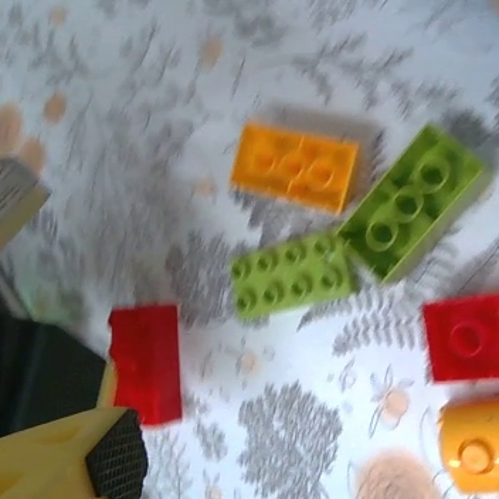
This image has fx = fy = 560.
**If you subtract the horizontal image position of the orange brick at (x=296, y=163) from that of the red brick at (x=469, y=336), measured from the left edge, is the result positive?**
yes

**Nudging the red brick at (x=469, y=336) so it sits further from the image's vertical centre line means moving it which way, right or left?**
right

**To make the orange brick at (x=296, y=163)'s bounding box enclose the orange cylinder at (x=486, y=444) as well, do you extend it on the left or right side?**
right

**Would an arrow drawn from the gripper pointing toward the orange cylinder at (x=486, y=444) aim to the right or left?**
right

